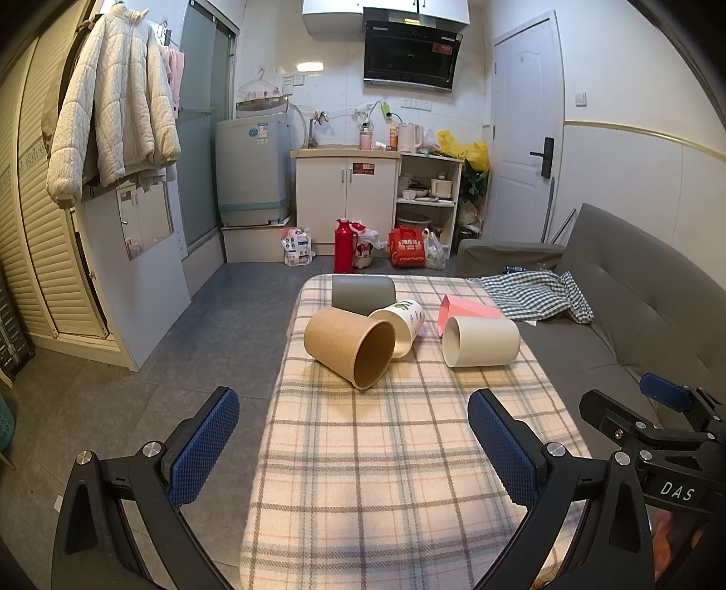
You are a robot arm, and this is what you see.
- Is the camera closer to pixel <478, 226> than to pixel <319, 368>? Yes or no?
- No
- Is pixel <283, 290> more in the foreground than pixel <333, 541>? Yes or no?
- No
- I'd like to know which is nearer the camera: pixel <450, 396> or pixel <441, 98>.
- Pixel <450, 396>, I think.
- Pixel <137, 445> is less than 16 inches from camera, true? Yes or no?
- No
